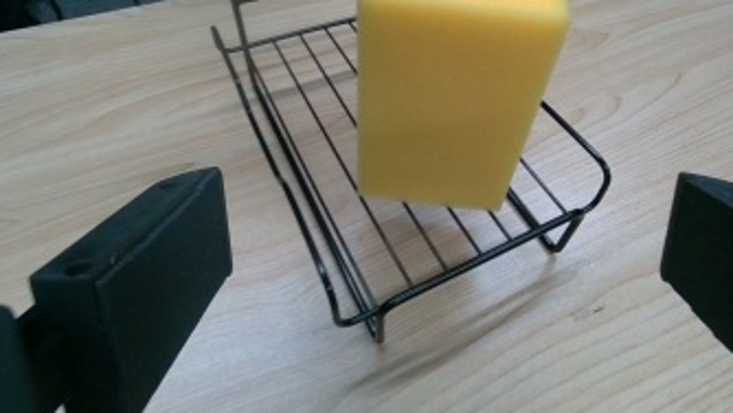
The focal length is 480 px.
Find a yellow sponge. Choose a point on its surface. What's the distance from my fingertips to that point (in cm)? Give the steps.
Where the fingertips would meet: at (438, 192), depth ≈ 11.4 cm
Yellow sponge: at (464, 16), depth ≈ 15.2 cm
Forward = object depth - fingertip depth = 15.2 - 11.4 = 3.8 cm
Right of the fingertips ≈ 1.2 cm
Down from the fingertips ≈ -5.4 cm
Straight-line distance = √(forward² + right² + down²) = √(3.8² + 1.2² + (-5.4)²) = 6.7 cm
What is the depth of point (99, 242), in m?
0.07
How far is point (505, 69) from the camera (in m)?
0.17
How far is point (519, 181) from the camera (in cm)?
28.8
